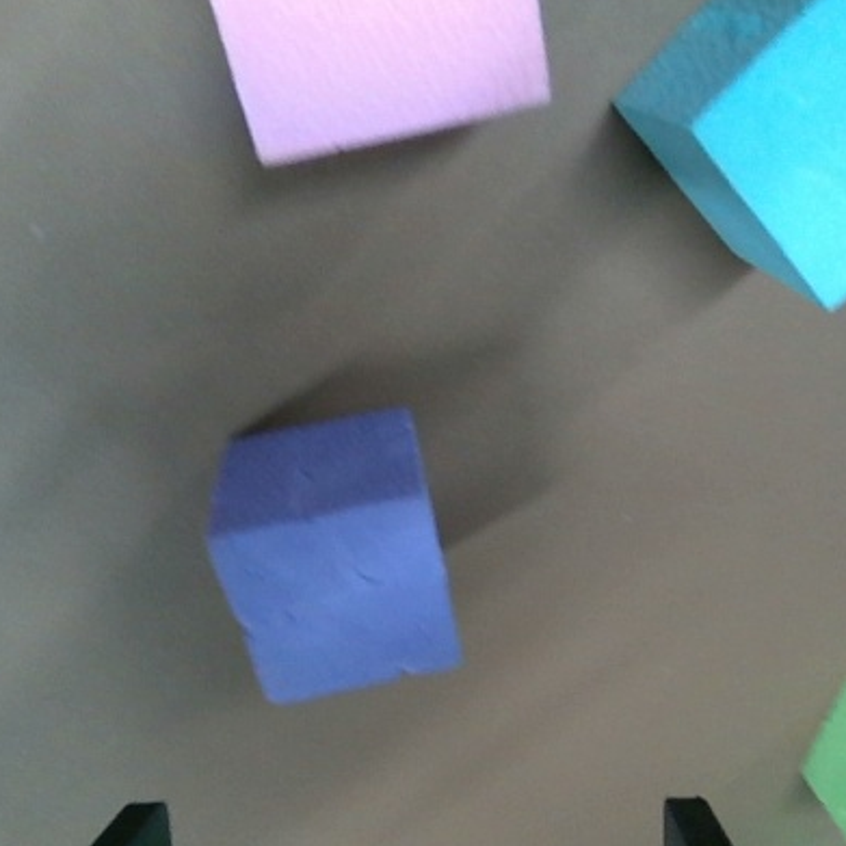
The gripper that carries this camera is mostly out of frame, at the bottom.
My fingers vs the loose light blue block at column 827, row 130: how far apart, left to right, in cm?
Right: 8.8 cm.
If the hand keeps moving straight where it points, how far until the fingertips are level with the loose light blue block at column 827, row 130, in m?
~0.033 m.
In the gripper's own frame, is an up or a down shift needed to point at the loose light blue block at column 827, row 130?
Up.
